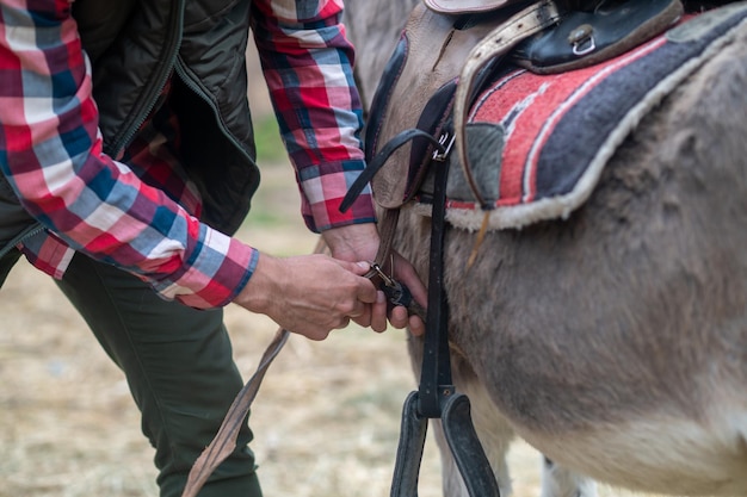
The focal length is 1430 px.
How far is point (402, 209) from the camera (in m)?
1.662
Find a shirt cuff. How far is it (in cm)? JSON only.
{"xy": [214, 272], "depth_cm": 151.5}
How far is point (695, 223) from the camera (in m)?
1.337
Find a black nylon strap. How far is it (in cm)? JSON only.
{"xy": [436, 309], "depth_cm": 158.0}
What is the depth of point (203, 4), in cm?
154.2
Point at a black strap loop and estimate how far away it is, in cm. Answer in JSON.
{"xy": [382, 162], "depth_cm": 154.7}
